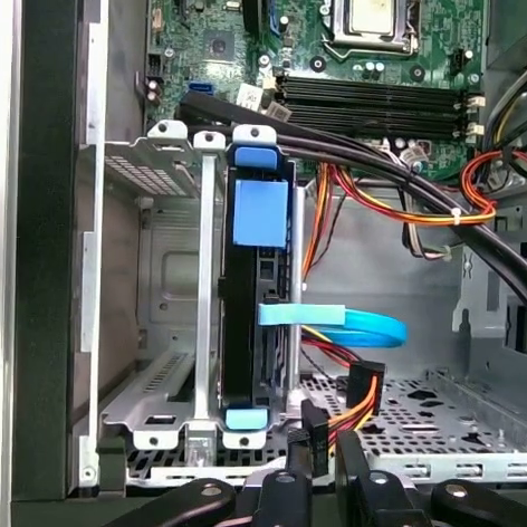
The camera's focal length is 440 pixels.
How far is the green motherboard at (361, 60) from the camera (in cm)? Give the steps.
Actual span ≈ 24.3 cm
Edge pixels: (149, 60), (480, 60)
Span in the image = 480 − 149 = 331 px
Distance from the camera = focal length × actual span / span in the image = 440 × 24.3 / 331 = 32.3 cm
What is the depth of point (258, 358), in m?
0.183
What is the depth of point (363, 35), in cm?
31.6
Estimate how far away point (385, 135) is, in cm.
31.6
